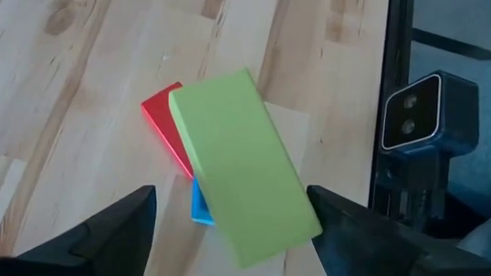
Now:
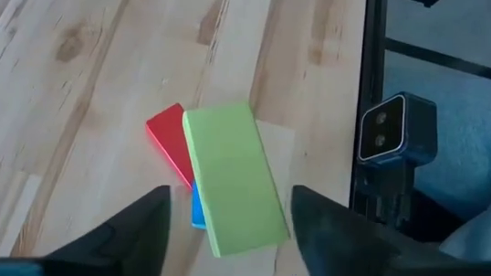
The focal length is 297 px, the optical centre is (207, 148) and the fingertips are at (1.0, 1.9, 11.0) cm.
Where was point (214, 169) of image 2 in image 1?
[215, 156]
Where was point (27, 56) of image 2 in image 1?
[13, 28]
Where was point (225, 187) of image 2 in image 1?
[230, 178]
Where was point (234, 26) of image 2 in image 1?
out of view
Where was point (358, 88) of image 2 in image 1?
[381, 68]
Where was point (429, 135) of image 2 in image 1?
[469, 122]
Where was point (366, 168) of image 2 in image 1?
[390, 158]
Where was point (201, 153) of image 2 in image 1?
[194, 136]
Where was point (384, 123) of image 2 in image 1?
[414, 108]
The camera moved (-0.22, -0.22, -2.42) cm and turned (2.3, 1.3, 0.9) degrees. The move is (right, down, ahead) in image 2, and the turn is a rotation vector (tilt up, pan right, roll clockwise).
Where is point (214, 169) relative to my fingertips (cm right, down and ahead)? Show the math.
In image 1: (215, 156)
Lens distortion: small
With the camera's turn undone = (215, 156) rotated by (-2.3, -1.3, -0.9) degrees = (208, 168)
Disparity in x = 208 - 214 = -6 px, too small to triangulate
Depth by eye ≈ 11.8 cm
Right of the camera = (x - centre x) × depth / focal length = (214 - 207) × 11.8 / 297 = 0.3 cm
Down from the camera = (y - centre y) × depth / focal length = (169 - 148) × 11.8 / 297 = 0.8 cm
Offset = (right, down, depth) - fingertips = (0.3, 0.8, 11.8) - (1.0, 1.9, 11.0) = (-0.7, -1.1, 0.8) cm
Between the fingers? maybe
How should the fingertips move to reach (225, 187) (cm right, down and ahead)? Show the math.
In image 1: (230, 178)
Lens distortion: small
With the camera's turn undone = (230, 178) rotated by (-2.3, -1.3, -0.9) degrees = (224, 190)
Disparity in y = 190 - 187 = 3 px, too small to triangulate
Depth by eye ≈ 11.6 cm
Right of the camera = (x - centre x) × depth / focal length = (225 - 207) × 11.6 / 297 = 0.7 cm
Down from the camera = (y - centre y) × depth / focal length = (187 - 148) × 11.6 / 297 = 1.5 cm
Offset = (right, down, depth) - fingertips = (0.7, 1.5, 11.6) - (1.0, 1.9, 11.0) = (-0.3, -0.4, 0.6) cm
Between the fingers? maybe
